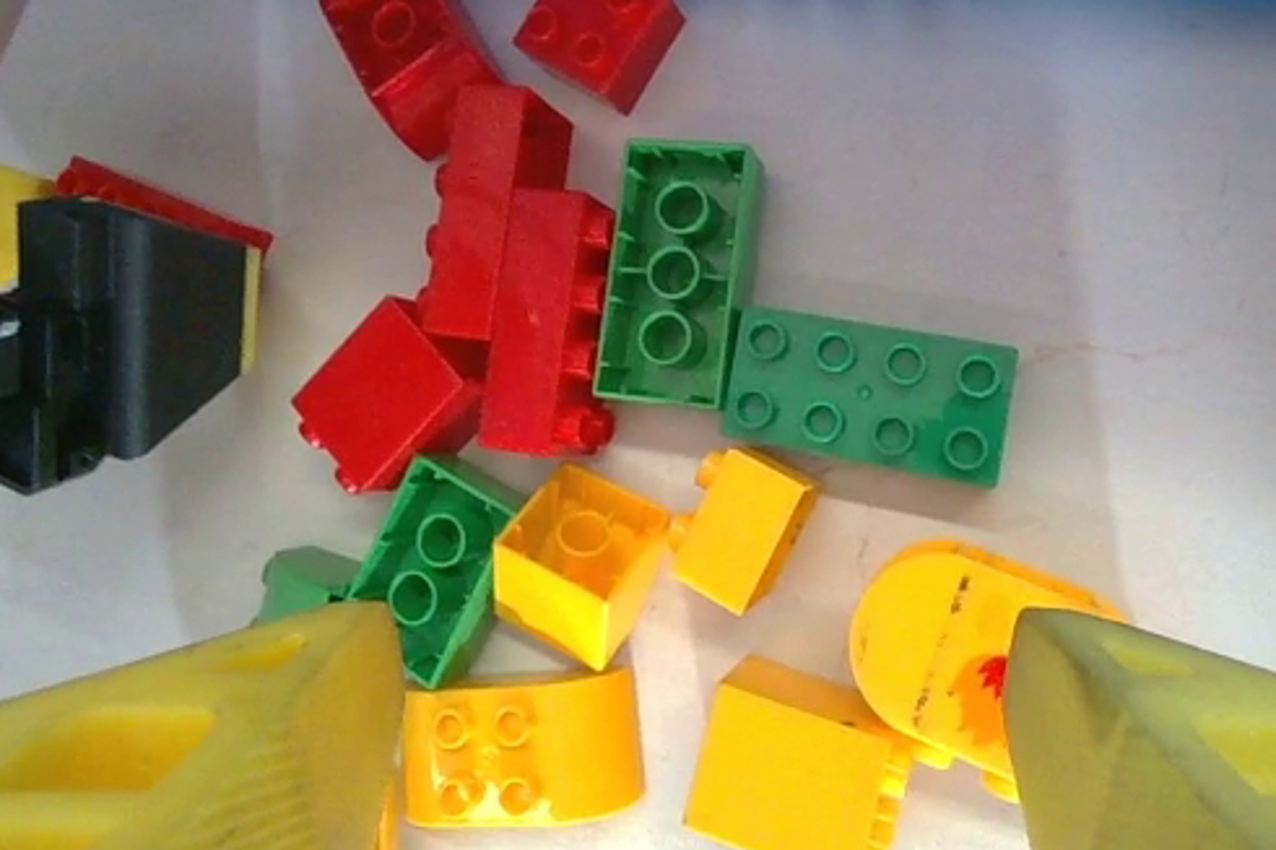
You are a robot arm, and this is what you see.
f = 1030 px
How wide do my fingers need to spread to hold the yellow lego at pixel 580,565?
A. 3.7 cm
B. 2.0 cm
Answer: A.
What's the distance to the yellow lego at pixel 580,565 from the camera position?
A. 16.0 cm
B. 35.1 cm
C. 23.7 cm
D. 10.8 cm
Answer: C.
